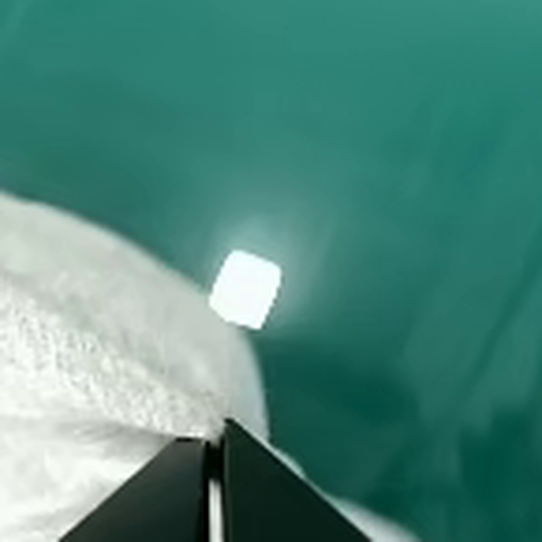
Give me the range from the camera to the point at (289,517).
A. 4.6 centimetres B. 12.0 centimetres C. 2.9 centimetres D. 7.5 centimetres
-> B
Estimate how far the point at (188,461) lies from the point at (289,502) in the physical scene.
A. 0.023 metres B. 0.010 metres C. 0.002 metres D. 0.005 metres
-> A
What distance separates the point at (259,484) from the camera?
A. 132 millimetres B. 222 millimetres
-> A
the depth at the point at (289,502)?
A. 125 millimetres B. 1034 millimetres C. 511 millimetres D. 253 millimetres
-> A
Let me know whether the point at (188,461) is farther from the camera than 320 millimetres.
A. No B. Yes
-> A
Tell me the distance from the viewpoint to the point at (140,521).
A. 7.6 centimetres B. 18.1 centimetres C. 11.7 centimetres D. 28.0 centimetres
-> C
